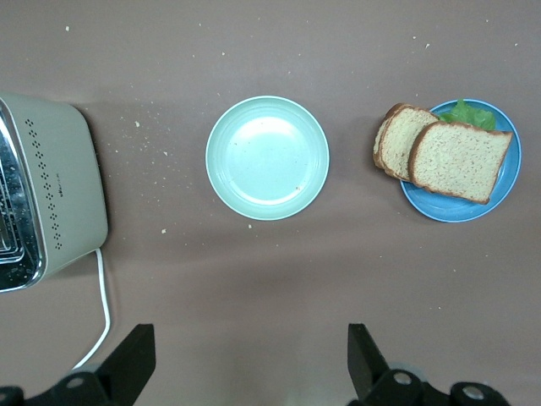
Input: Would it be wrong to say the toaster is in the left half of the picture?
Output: No.
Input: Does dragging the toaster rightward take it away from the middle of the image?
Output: No.
